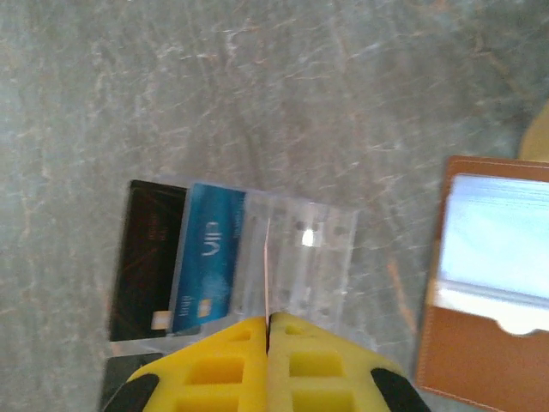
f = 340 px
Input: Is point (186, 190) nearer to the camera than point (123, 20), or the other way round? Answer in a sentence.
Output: The nearer one is point (186, 190).
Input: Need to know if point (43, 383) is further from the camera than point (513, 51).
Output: yes
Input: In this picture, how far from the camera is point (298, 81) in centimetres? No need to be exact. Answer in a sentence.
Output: Point (298, 81) sits about 27 cm away.
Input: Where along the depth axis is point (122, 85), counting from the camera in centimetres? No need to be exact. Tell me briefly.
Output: Somewhere near 33 cm.
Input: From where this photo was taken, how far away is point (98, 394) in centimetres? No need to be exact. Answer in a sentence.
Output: I'd say 33 cm.
